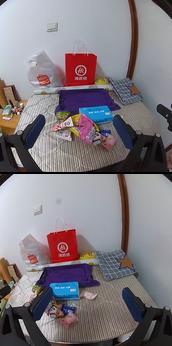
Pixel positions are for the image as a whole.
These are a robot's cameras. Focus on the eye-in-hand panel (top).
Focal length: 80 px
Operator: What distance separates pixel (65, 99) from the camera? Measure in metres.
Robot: It's roughly 0.520 metres from the lens.
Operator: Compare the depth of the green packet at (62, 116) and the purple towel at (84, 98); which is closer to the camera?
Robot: The green packet is closer to the camera.
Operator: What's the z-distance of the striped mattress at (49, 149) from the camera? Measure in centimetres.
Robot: Approximately 22.5 centimetres.
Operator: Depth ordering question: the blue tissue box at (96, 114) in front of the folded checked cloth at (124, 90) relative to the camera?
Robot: yes
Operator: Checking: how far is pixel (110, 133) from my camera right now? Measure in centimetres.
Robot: I'd say 32.5 centimetres.
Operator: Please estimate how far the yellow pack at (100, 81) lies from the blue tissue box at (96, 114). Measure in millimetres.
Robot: They're about 407 millimetres apart.
